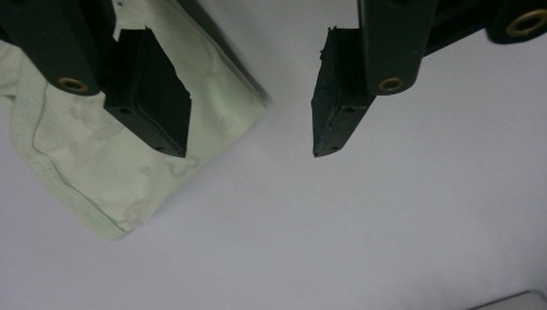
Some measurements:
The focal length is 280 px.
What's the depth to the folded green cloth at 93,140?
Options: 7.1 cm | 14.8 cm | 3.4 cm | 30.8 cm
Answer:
14.8 cm
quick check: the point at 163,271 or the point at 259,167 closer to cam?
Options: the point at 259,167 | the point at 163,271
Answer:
the point at 259,167
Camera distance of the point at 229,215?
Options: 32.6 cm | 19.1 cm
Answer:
19.1 cm
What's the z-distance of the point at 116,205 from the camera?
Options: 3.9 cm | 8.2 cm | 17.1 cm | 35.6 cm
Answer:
17.1 cm
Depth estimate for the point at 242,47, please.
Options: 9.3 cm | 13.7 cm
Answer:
13.7 cm
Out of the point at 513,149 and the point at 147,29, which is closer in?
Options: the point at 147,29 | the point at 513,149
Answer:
the point at 147,29
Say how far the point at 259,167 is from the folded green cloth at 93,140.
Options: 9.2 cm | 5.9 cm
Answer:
9.2 cm
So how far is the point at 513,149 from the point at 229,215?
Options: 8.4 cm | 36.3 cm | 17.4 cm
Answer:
17.4 cm
